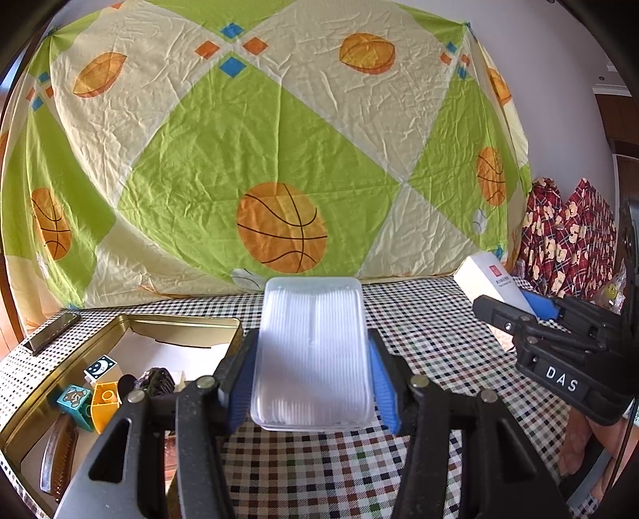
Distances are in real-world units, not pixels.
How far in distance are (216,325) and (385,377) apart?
0.769ft

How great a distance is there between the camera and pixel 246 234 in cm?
38.9

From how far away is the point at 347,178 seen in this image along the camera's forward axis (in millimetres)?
401

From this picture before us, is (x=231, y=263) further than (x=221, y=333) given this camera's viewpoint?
Yes

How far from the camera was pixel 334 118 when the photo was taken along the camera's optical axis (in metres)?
0.365

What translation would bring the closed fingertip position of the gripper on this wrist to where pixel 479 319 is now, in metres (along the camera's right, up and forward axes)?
(0.121, 0.001, 0.013)

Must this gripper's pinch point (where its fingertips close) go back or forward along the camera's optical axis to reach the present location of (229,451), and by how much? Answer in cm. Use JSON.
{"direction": "forward", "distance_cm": 1.9}

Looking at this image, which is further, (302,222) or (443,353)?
(302,222)

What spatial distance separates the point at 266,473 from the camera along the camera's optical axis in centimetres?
13.2

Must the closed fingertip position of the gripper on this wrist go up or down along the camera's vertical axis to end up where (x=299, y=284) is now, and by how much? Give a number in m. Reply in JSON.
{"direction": "up", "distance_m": 0.029}

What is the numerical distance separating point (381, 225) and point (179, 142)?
0.388 m

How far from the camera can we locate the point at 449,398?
0.063m

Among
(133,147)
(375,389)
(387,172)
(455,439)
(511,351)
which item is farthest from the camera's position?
(387,172)

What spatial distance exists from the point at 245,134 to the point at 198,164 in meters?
0.090

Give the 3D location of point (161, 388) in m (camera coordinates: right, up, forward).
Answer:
(-0.122, -0.093, 0.154)

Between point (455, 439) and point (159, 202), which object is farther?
point (159, 202)

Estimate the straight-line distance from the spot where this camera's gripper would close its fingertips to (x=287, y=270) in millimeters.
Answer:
301

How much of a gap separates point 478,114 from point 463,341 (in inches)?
22.36

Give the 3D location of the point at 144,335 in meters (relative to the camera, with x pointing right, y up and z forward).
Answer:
(-0.236, -0.088, 0.276)

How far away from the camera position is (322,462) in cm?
14.4

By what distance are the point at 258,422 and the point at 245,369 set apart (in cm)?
2.4

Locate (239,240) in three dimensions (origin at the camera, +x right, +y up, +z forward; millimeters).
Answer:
(-120, 54, 389)

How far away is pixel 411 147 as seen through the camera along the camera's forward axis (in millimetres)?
411

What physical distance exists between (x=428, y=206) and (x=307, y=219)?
259 mm

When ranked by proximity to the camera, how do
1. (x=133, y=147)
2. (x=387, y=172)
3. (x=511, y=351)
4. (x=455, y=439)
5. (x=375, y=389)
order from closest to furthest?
(x=375, y=389) → (x=455, y=439) → (x=511, y=351) → (x=133, y=147) → (x=387, y=172)

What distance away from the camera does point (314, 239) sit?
16.49 inches

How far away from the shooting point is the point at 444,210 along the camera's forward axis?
1.526 feet
